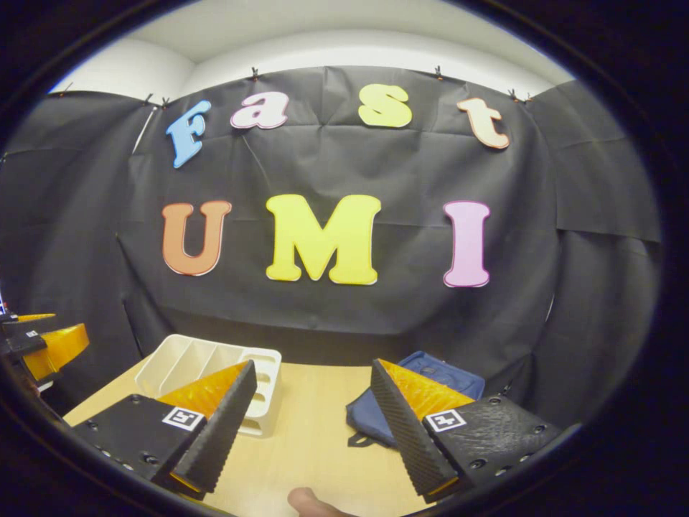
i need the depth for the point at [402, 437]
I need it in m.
About 0.070 metres
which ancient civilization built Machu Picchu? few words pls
The Inca
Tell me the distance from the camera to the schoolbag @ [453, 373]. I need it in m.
About 0.584 metres
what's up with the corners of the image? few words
Black, cut off by the fisheye lens
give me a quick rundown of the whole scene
A fisheye view over a light wooden table with a cream compartment tray on the left and a blue fabric bag on the right, with black and orange gripper jaws in front. Behind it, a black backdrop carries colourful letters spelling "Fast UMI". A bit of someone's hand shows at the bottom edge.
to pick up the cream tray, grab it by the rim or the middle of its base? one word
Rim
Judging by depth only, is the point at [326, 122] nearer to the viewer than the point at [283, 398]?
No
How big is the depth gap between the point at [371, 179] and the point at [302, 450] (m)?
About 0.418 metres
